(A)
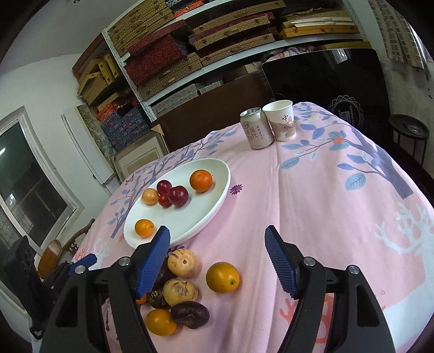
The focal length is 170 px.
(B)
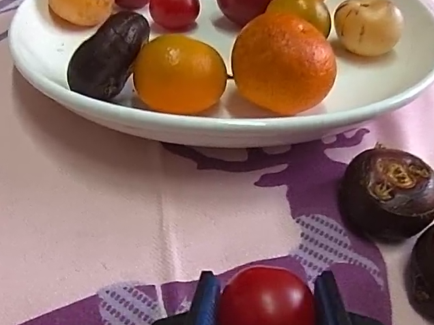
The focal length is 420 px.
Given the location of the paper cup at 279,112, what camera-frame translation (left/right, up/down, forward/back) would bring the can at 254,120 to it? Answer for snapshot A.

1.9 in right; 0.4 in up; 1.4 in back

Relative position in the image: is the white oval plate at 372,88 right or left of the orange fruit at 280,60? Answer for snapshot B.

right

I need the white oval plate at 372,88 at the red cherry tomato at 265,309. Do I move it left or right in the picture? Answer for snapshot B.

left

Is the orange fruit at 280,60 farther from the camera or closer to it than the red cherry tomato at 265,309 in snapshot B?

farther

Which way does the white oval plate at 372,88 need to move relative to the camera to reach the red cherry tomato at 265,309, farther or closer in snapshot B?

closer

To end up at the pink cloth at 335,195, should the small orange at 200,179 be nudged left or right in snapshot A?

right

